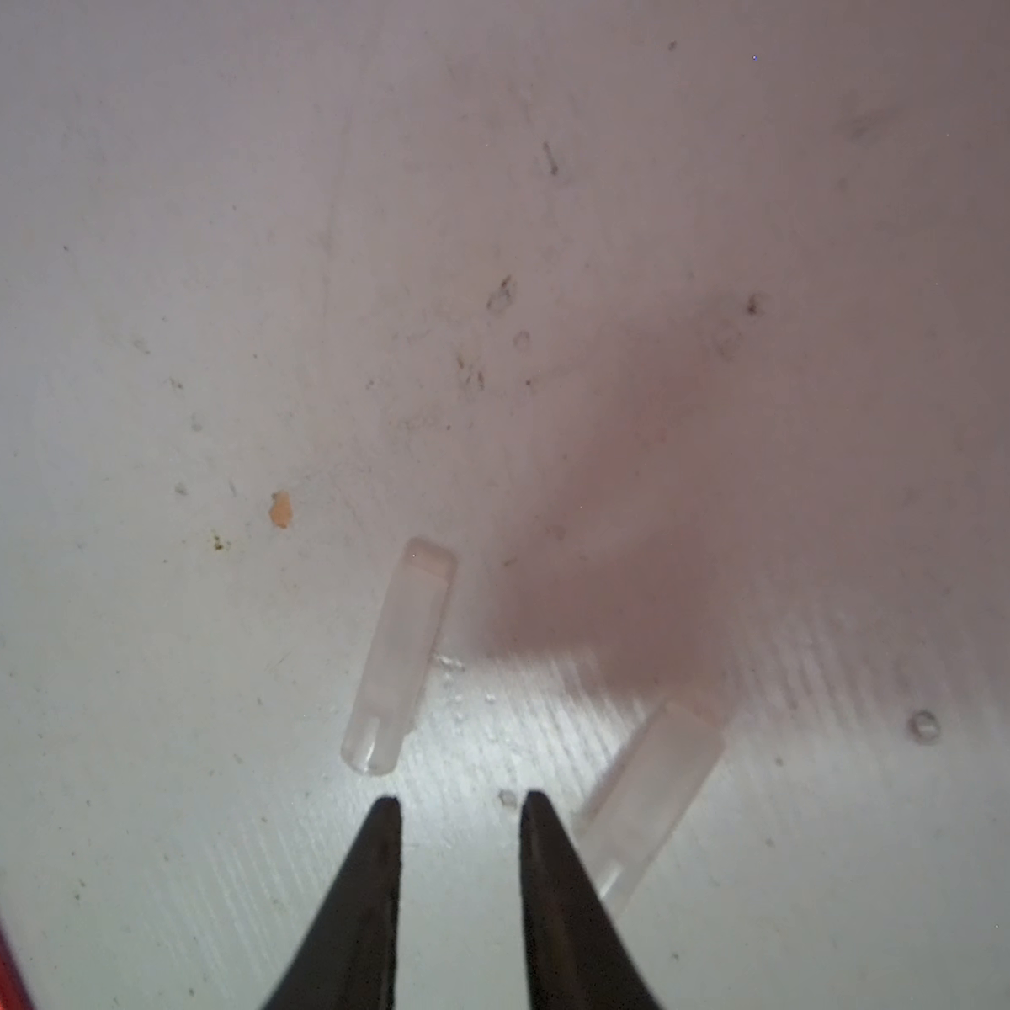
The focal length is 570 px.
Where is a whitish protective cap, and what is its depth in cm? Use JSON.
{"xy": [417, 594], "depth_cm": 12.1}
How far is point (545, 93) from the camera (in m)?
0.096
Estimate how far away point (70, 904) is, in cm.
17.9
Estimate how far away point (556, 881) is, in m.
0.073
